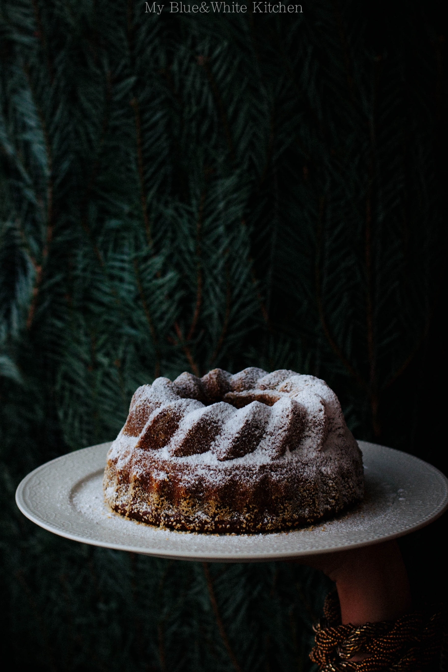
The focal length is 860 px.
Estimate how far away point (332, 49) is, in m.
1.010
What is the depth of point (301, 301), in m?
1.083
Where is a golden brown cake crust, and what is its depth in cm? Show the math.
Position in the image: (235, 454)
Edge pixels: (107, 458), (358, 448)
Size in pixels = sqrt((358 - 107)^2 + (458 - 448)^2) = 251 px
True size ≈ 21.5 cm
Distance from the camera = focal length * true size / size in pixels = 860 * 21.5 / 251 = 73.7 cm
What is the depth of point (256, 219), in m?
1.092
